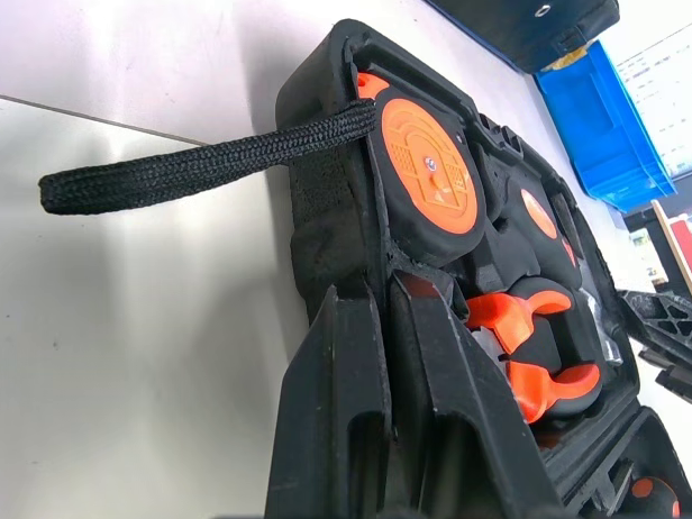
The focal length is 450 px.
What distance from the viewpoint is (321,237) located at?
4.31 inches

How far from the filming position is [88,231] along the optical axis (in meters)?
0.086

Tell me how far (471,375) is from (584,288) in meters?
0.194

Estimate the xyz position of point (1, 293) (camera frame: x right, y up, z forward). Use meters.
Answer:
(-0.058, -0.006, 0.073)

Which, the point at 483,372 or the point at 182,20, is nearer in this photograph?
the point at 483,372

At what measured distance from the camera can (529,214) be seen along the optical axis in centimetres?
19.6

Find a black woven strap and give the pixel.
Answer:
[184, 170]

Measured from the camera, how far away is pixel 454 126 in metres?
0.158

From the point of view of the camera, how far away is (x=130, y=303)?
87mm

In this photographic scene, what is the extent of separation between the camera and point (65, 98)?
0.092 metres

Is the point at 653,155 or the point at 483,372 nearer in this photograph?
the point at 483,372

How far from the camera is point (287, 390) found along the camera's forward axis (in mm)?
68

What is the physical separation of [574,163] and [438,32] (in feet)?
1.329

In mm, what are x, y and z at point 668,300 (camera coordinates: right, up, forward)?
(188, -24, 257)

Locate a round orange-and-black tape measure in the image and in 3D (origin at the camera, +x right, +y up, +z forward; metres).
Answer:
[429, 170], at (0.024, 0.026, 0.131)

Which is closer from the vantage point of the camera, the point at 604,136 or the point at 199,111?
the point at 199,111

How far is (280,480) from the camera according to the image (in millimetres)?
57

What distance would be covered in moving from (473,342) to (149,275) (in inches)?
2.58

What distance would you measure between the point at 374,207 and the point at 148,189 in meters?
0.048
